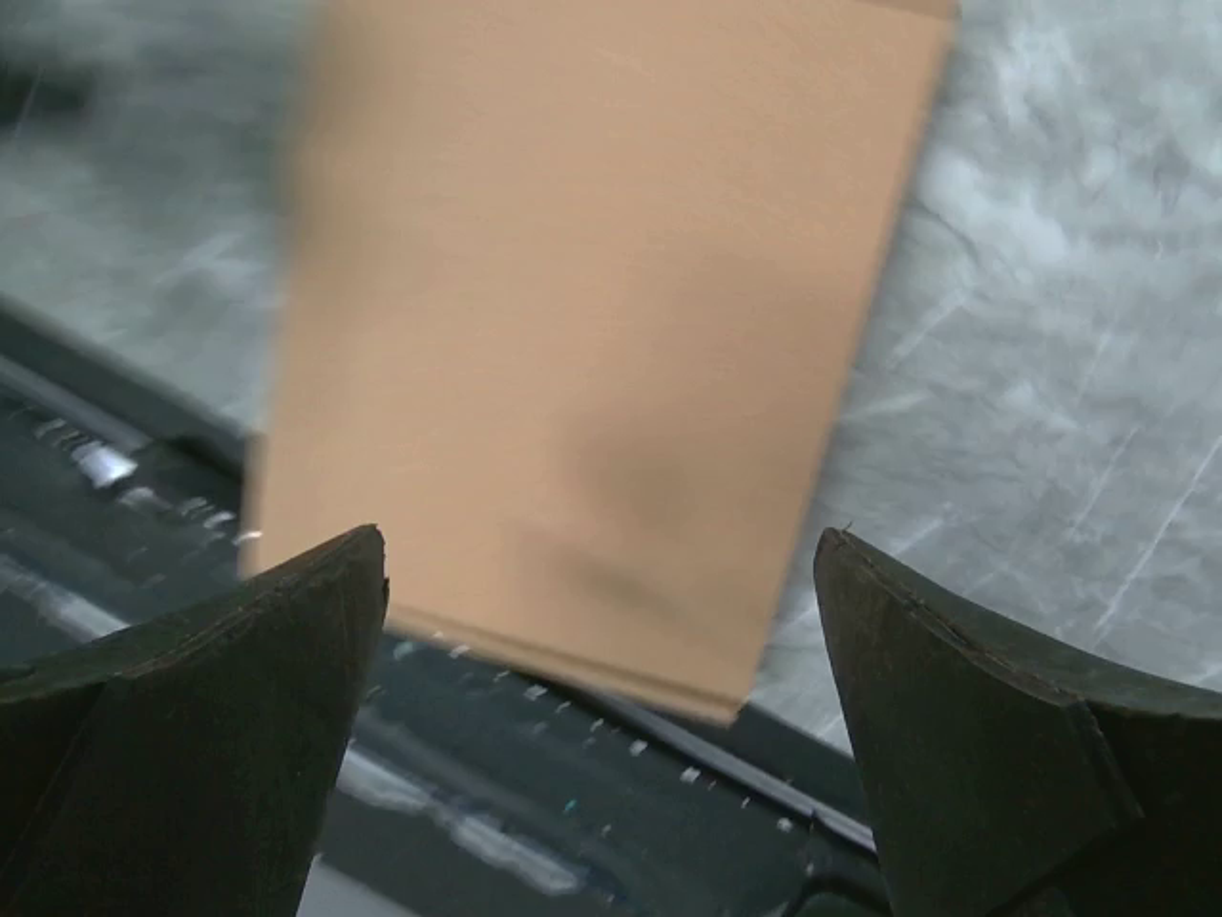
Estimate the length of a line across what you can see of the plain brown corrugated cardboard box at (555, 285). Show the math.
Real size: about 15.9 cm
Endpoints: (295, 216), (849, 364)
Size in pixels = sqrt((849 - 295)^2 + (364 - 216)^2) = 573 px
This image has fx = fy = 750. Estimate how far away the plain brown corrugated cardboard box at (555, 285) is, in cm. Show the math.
Distance = focal length * real size / size in pixels = 750 * 15.9 / 573 = 20.8 cm
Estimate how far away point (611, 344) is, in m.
0.205
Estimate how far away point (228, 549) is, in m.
0.276
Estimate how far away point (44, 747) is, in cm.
6.3
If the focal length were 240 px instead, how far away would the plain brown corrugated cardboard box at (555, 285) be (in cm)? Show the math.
Distance = focal length * real size / size in pixels = 240 * 15.9 / 573 = 6.7 cm
